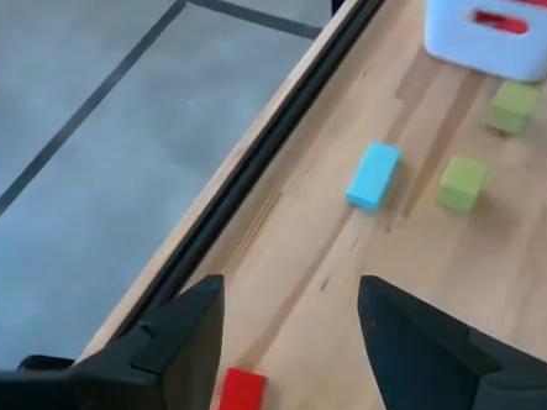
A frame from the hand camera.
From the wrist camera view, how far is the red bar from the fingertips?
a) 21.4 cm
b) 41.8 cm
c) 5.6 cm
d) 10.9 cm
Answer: a) 21.4 cm
